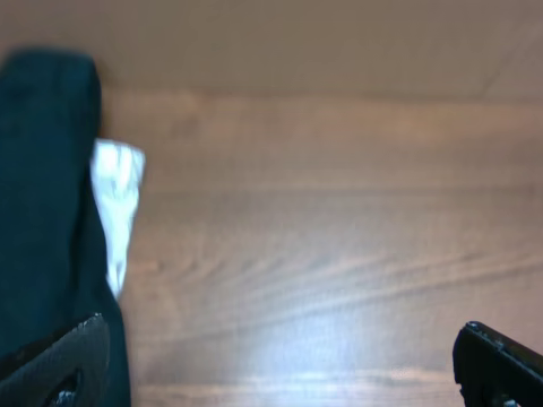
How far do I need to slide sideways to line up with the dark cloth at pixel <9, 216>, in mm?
239 millimetres left
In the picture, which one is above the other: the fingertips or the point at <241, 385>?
the fingertips
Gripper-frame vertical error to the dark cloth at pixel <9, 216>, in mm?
76 millimetres down
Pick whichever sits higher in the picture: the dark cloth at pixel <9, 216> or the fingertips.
the dark cloth at pixel <9, 216>
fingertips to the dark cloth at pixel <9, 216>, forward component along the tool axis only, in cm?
20.8 centimetres
